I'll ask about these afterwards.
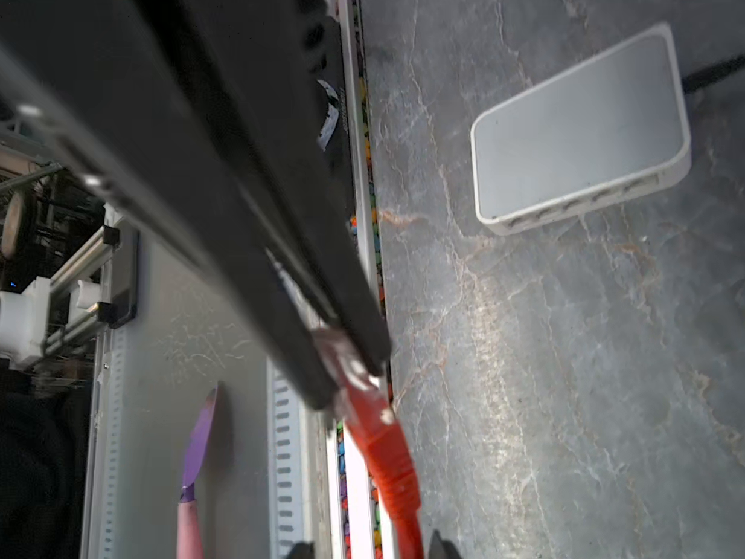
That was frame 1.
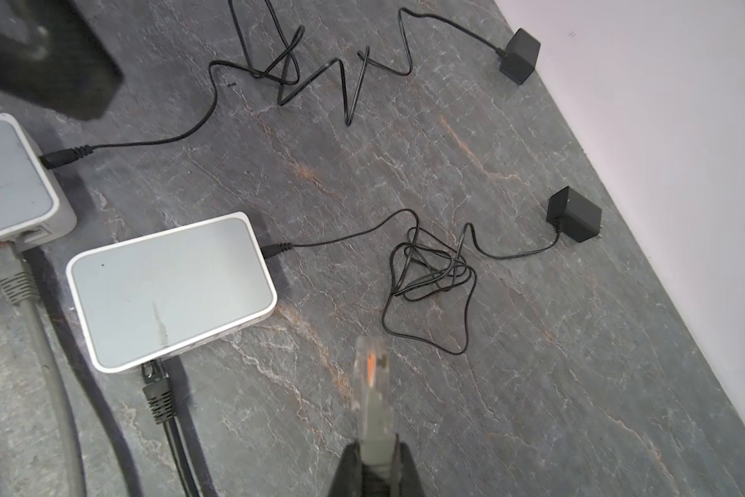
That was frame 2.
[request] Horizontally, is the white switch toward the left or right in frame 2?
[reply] left
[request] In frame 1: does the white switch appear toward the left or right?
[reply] right
